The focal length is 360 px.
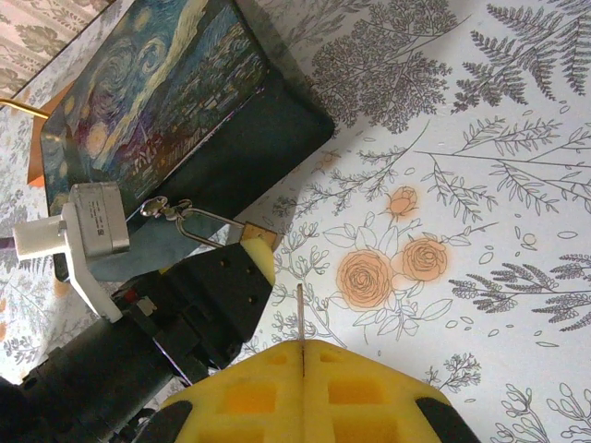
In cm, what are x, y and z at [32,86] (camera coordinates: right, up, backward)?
(-46.7, 23.8, -62.7)

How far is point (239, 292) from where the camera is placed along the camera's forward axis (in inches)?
8.18

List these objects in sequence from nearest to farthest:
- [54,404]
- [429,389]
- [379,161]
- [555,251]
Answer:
1. [429,389]
2. [54,404]
3. [555,251]
4. [379,161]

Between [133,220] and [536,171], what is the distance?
243mm

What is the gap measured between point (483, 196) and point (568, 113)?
60mm

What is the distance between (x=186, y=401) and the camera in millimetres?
64

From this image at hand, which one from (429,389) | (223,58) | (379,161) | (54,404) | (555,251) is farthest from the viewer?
(379,161)

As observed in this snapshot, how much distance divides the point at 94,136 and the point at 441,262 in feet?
0.914

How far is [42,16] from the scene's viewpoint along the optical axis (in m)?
0.537

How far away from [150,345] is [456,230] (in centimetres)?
17.9

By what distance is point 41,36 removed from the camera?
1.870 ft

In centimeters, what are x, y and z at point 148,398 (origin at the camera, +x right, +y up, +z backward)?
(-7.4, -8.8, -17.7)

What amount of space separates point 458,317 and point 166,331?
159 millimetres

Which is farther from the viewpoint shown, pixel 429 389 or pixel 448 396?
pixel 448 396

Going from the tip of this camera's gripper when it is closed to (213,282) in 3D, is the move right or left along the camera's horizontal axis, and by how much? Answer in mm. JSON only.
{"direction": "left", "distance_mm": 48}

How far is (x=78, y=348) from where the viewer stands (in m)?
0.167

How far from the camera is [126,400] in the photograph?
16.6cm

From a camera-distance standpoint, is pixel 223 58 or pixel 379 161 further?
pixel 379 161

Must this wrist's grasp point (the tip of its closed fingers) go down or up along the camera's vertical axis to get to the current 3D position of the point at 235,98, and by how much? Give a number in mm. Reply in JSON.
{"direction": "up", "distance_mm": 105}

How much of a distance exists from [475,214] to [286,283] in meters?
0.137

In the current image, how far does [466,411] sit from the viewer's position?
194 millimetres

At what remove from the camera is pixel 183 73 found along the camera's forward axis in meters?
0.239

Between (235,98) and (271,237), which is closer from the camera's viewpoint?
(235,98)

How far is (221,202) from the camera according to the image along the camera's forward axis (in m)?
0.275

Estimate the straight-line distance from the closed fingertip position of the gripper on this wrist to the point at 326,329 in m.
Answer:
0.160

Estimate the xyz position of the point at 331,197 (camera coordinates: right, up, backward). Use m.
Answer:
(0.025, 0.018, -0.263)

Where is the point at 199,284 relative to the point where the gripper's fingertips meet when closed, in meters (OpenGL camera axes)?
(-0.054, 0.001, -0.100)
